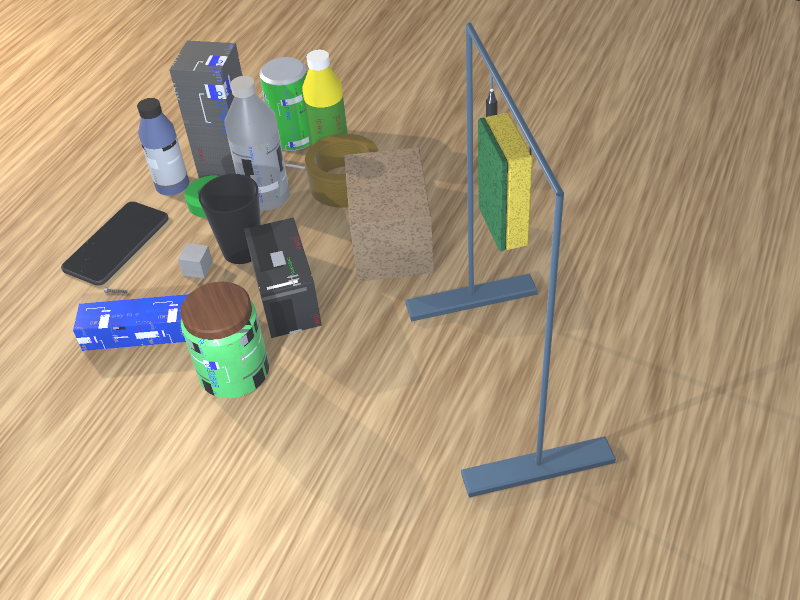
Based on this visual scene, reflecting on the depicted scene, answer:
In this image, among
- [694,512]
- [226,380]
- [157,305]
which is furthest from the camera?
[157,305]

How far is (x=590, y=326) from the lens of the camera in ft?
3.779

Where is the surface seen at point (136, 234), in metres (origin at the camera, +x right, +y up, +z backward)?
(-0.355, 0.088, -1.301)

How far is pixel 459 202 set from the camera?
1318 millimetres

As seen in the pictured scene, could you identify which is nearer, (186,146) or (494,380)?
(494,380)

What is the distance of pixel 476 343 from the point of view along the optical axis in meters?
1.144

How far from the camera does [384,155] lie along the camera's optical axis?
1.242m

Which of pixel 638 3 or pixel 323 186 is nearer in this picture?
pixel 323 186

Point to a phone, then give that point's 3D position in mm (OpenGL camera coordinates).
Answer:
(114,243), at (-382, 76, -1291)

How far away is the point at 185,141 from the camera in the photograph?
145.0cm

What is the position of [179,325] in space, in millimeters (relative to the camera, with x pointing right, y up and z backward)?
(-263, -30, -1150)

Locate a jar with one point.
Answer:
(224, 339)

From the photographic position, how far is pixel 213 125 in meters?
1.301

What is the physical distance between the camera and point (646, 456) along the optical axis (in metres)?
1.023

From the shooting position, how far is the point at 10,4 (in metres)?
1.766

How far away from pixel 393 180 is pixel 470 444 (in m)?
0.356

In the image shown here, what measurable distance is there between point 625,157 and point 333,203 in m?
0.417

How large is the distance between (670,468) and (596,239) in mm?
352

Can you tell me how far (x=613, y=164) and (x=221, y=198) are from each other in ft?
1.784
